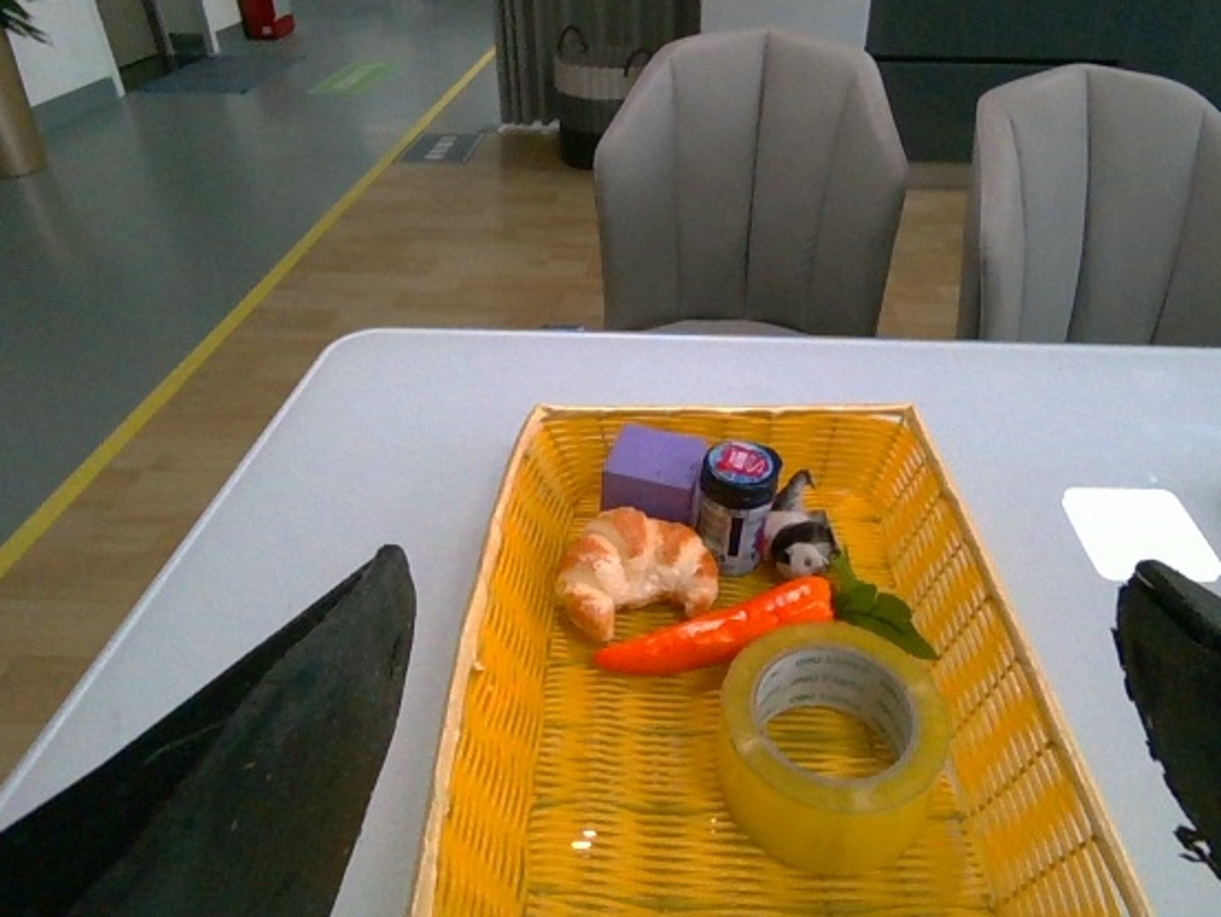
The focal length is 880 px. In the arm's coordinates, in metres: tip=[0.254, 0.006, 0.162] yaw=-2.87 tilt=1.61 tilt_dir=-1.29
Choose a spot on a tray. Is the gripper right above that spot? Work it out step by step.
Tray: at (567, 783)
Spot straight below the gripper: below the picture
Offset right in the picture ≈ -0.054 m
Offset up in the picture ≈ 0.213 m
Picture right, in the arm's axes = (cos(yaw), sin(yaw)) = (cos(-2.87), sin(-2.87)) = (-0.963, -0.268)
Picture up, in the arm's axes = (-sin(yaw), cos(yaw)) = (0.268, -0.963)
Move = offset right × picture right + offset up × picture up = -0.054 × (-0.963, -0.268) + 0.213 × (0.268, -0.963) = (0.109, -0.191) m
Target = tip + move = (0.254, 0.006) + (0.109, -0.191) = (0.363, -0.185) m
Length of the move = √(0.109² + (-0.191)²) = 0.220 m
Lined up (within 0.02 m)? 0.220 ≥ 0.02, so no
